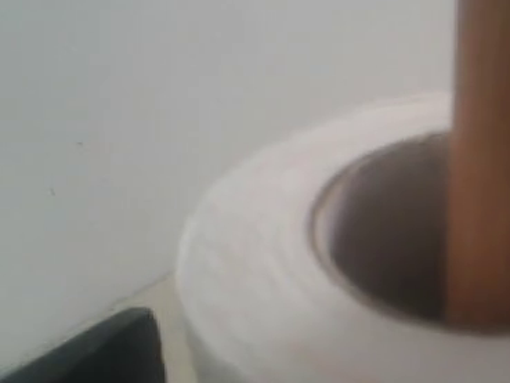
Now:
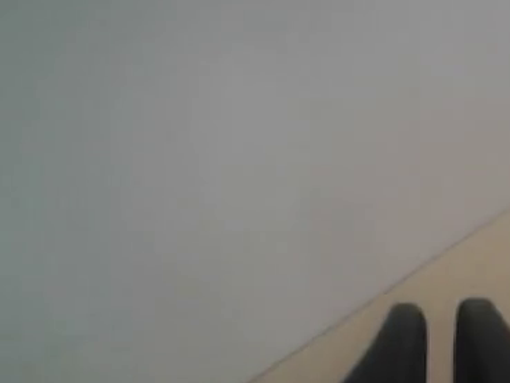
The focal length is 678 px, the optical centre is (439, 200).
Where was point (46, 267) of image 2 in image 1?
out of view
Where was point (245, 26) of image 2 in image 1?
out of view
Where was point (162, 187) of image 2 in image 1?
out of view
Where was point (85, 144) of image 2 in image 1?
out of view
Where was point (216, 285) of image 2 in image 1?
out of view
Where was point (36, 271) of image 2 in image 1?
out of view
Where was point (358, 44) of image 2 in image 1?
out of view
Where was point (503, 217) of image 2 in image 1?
hidden
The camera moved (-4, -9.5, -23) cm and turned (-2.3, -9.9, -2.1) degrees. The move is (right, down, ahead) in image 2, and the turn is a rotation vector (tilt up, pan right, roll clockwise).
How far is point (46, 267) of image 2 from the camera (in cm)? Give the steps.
In image 1: out of view, so can't triangulate
Estimated depth ≈ 48.1 cm
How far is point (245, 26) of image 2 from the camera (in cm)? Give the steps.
In image 1: out of view, so can't triangulate
Estimated depth ≈ 52.0 cm
